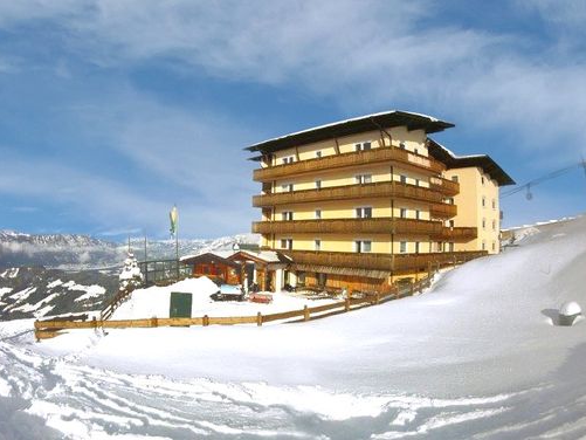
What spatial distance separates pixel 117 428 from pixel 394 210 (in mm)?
27198

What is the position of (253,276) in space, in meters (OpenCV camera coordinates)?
(-3.89, 5.50, 35.38)

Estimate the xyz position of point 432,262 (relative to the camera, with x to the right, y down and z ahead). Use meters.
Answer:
(12.00, 3.72, 33.42)

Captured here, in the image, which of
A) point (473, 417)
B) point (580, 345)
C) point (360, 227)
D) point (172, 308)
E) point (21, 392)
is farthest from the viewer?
point (360, 227)

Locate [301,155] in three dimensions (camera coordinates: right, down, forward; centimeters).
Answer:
(76, -659, 3765)

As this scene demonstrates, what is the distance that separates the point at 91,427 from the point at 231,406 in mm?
2907

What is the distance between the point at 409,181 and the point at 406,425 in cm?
2813

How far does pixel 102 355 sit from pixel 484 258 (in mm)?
27298

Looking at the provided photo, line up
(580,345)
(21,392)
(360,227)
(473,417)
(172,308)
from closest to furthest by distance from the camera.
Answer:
1. (473,417)
2. (21,392)
3. (580,345)
4. (172,308)
5. (360,227)

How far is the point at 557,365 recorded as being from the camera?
9634 millimetres

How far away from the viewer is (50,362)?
11.9 meters

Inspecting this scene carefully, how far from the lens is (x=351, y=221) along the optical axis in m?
31.8

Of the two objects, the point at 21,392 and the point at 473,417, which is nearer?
the point at 473,417

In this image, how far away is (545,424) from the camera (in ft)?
21.4

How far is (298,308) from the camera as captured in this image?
24284mm

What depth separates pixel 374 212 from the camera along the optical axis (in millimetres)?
31776

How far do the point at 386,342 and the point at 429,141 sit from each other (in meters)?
27.8

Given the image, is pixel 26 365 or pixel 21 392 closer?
pixel 21 392

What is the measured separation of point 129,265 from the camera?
1521 inches

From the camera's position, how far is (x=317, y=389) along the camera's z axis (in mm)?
9343

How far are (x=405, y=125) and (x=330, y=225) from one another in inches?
423

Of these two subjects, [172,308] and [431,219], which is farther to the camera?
[431,219]

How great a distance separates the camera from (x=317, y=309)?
1876cm
